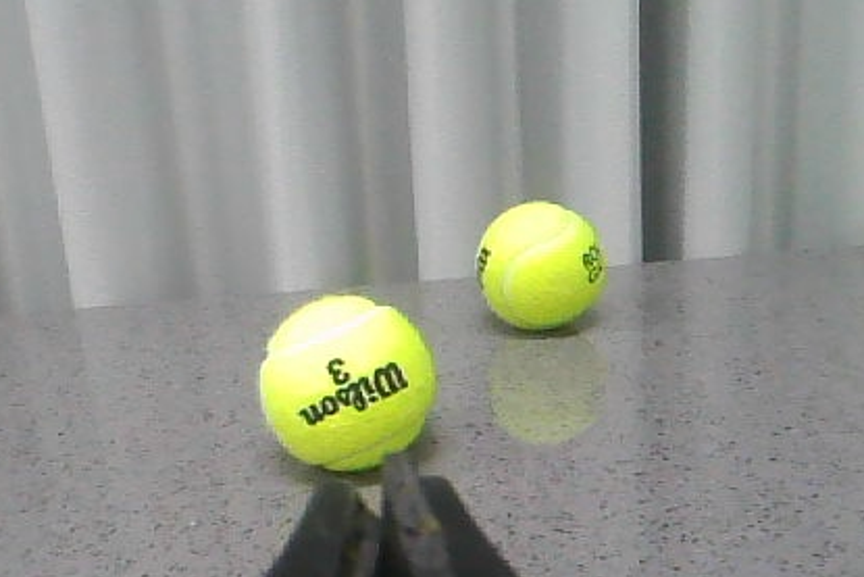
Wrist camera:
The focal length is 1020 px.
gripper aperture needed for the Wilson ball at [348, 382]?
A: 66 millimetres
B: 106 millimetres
A: 66 millimetres
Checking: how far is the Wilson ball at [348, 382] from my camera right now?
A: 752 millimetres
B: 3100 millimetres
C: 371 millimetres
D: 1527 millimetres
C: 371 millimetres
